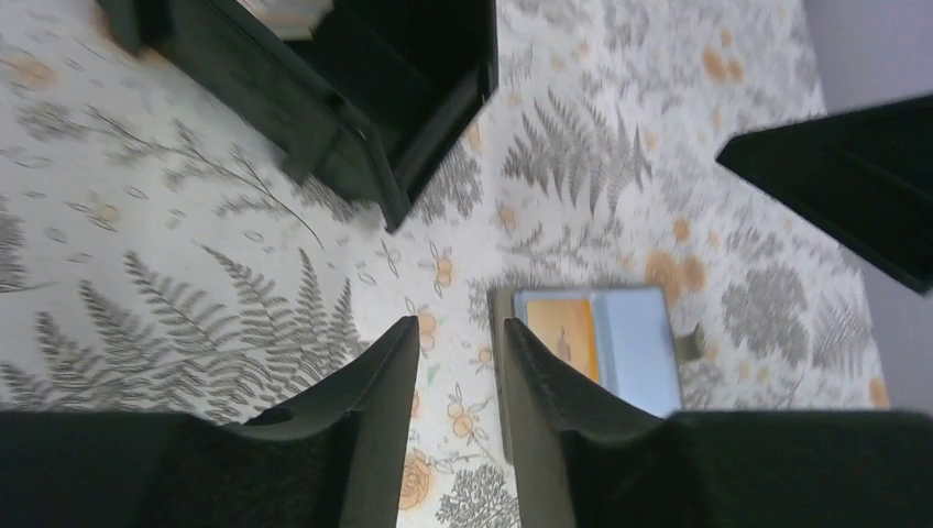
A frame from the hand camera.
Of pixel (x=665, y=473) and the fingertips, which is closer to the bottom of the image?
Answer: pixel (x=665, y=473)
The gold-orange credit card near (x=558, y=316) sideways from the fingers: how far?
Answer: 5.8 cm right
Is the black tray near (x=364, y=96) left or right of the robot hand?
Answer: left
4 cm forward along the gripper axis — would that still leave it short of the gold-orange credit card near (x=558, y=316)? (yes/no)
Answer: yes
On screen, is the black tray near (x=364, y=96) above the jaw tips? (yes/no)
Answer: yes
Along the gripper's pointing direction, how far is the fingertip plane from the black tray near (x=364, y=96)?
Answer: around 17.2 cm
